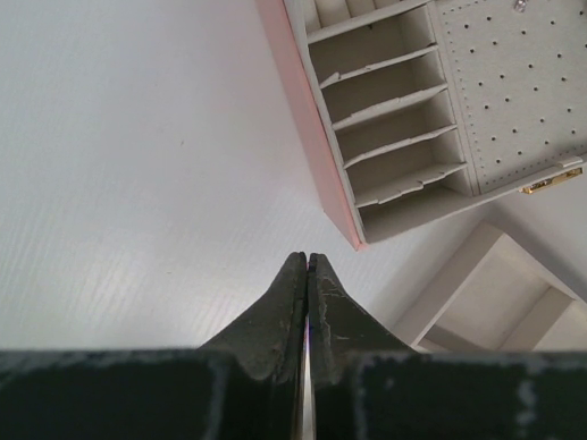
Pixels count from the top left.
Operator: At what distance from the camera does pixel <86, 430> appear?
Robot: Approximately 3.2 cm.
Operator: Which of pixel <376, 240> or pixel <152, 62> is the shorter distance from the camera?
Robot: It looks like pixel <376, 240> is nearer.
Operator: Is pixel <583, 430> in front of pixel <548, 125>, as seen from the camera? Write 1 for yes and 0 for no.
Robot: 1
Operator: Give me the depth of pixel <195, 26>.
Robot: Somewhere near 27.7 cm.
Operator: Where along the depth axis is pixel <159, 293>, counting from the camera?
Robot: I'd say 31.5 cm.
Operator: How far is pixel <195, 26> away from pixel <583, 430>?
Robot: I get 28.6 cm.
